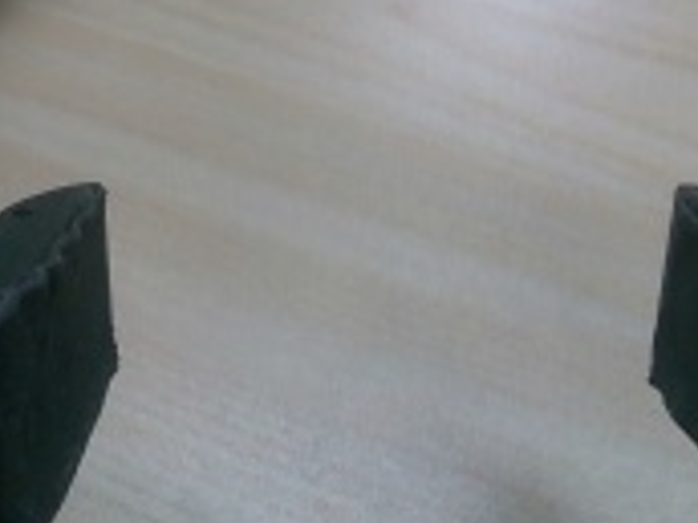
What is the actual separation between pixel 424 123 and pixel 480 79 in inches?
0.66

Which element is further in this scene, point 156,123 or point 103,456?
point 156,123

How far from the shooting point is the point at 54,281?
0.262 feet

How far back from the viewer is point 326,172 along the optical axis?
0.524ft

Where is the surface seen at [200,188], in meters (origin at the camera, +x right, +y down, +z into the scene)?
(-0.027, -0.013, 0.157)

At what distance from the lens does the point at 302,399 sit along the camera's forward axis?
0.453 feet

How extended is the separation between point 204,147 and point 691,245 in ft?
0.31

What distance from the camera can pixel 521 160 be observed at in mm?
163

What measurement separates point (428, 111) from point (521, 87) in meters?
0.02

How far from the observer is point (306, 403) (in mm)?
138

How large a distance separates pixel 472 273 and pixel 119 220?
0.06 m

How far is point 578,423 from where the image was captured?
139mm

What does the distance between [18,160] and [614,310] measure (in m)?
0.11

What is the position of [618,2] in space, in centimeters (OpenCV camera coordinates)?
(5.7, -5.5, 18.6)

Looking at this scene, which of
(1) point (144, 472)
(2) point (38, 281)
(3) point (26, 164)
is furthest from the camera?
(3) point (26, 164)

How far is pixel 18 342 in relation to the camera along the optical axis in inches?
2.86

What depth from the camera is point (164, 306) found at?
0.475ft

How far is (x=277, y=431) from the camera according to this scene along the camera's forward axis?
0.445 ft

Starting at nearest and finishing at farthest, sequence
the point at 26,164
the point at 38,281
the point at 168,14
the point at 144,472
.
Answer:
the point at 38,281 < the point at 144,472 < the point at 26,164 < the point at 168,14

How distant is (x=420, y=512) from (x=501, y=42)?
96 mm

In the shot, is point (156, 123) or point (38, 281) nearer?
point (38, 281)

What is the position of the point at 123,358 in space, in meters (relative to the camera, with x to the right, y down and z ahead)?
(-0.036, 0.015, 0.140)
